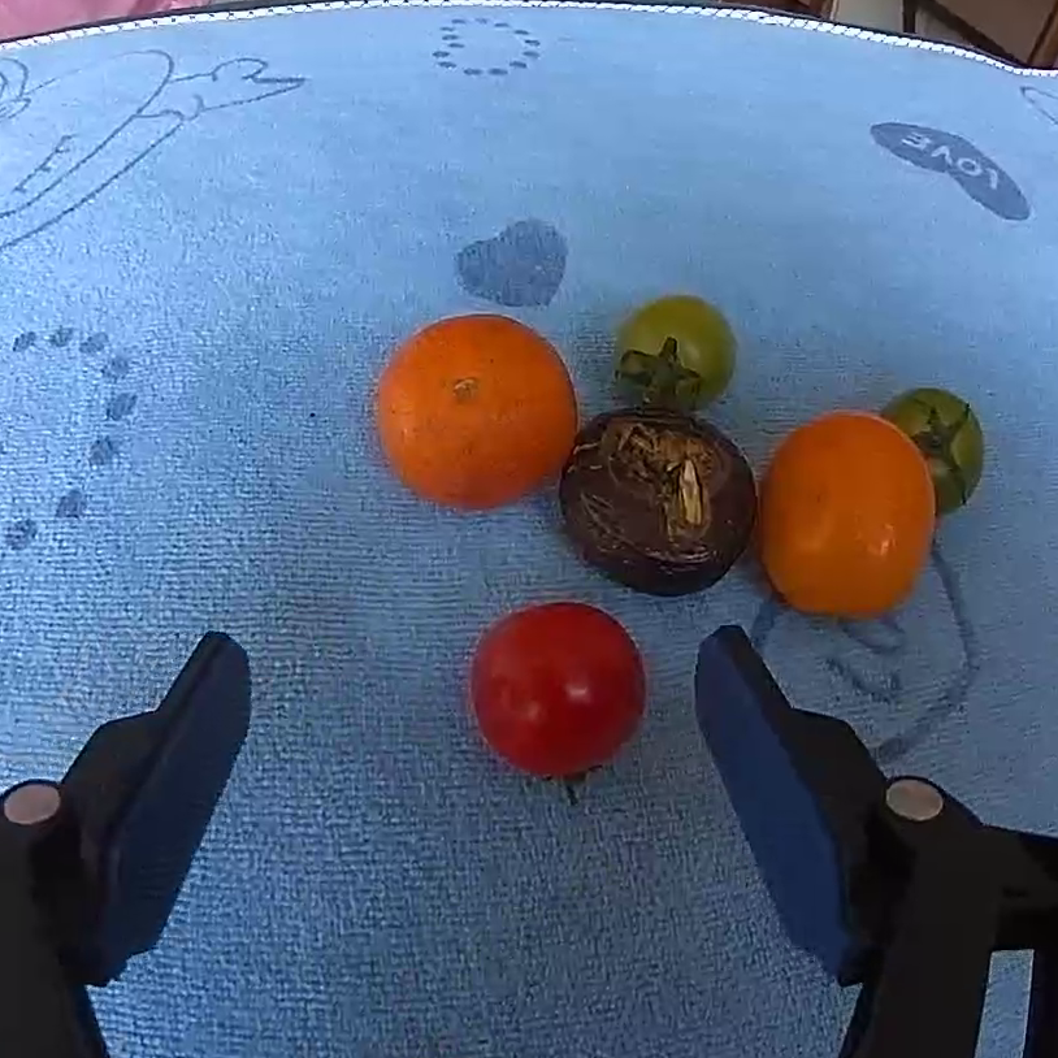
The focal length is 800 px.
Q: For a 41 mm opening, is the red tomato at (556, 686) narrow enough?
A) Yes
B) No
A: A) Yes
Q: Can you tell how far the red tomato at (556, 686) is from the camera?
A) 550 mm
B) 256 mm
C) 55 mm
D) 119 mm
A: D) 119 mm
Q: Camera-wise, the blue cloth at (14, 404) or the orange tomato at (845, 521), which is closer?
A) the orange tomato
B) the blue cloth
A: A) the orange tomato
